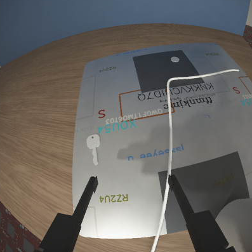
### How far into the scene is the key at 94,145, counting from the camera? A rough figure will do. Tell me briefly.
Roughly 9 inches.

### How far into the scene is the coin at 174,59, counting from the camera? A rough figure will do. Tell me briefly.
Roughly 12 inches.

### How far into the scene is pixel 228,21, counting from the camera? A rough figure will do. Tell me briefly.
Roughly 13 inches.

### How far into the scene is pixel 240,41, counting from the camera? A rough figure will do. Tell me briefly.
Roughly 13 inches.

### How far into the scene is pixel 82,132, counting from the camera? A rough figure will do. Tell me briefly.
Roughly 10 inches.

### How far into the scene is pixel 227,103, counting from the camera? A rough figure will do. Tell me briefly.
Roughly 9 inches.

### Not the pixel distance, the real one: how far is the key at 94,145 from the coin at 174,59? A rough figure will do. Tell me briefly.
Close to 11 inches.

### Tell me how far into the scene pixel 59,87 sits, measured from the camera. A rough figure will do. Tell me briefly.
Estimated at 14 inches.

